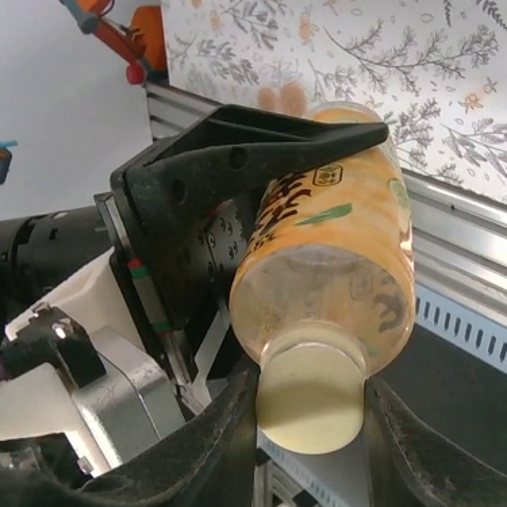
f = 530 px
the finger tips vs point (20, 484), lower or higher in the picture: higher
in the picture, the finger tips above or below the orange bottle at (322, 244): below
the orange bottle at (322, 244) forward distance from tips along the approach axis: 0.039 metres
